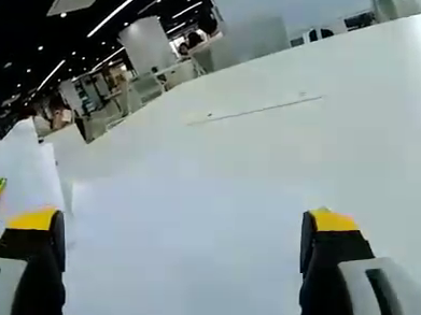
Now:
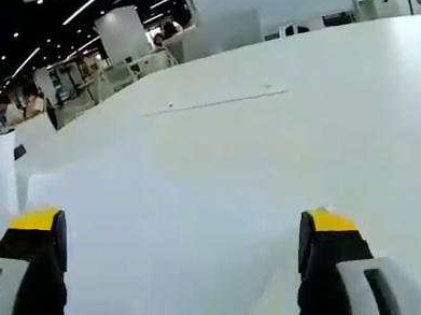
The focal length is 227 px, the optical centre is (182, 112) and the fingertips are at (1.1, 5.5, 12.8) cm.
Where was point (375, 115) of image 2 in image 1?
[399, 116]
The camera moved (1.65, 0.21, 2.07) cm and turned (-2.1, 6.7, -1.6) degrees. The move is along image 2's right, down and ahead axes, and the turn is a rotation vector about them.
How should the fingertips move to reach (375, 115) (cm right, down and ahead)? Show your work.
Match in image 1: (399, 116)
Lens distortion: too large to triangulate
Depth by eye ≈ 17.3 cm
Right of the camera ≈ 20.1 cm
Down from the camera ≈ 0.3 cm
From the fingertips = (right, down, depth) − fingertips = (20.1, 0.3, 17.3) − (1.1, 5.5, 12.8) = (19.0, -5.2, 4.5) cm
If I closed now, would that point be between the fingertips? no
